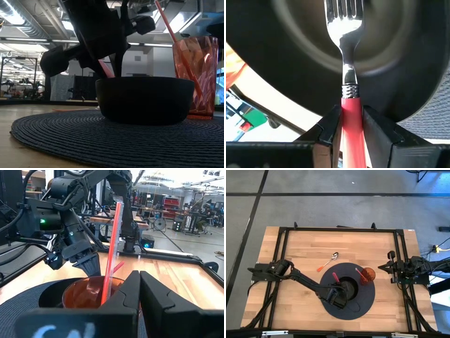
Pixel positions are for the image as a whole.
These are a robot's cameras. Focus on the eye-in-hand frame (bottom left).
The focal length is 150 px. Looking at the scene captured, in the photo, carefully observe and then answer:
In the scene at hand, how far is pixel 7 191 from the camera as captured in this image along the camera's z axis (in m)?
2.429

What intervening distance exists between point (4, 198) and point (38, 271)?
8.066ft

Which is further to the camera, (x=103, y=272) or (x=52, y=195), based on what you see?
(x=103, y=272)

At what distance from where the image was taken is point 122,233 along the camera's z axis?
2.343 ft

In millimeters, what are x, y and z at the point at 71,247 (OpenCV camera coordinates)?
(-83, -14, 325)

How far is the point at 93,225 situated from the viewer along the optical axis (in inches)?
80.27

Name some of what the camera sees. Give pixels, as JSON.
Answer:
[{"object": "orange glass", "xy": [87, 292]}]

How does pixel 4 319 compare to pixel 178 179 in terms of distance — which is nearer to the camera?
pixel 4 319

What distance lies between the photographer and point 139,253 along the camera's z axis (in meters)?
0.805

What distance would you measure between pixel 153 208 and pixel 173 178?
3.471ft

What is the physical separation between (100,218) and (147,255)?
53.28 inches

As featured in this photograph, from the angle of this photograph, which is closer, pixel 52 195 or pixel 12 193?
pixel 52 195

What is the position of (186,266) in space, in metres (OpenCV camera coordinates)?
(0.377, 0.065, 0.740)

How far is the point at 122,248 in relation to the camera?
814 millimetres

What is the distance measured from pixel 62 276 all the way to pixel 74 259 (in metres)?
0.235

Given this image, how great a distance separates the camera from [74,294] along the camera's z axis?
19.8 centimetres

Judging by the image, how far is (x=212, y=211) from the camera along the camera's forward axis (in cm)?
456.1

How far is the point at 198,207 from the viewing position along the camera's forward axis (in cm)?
458.9
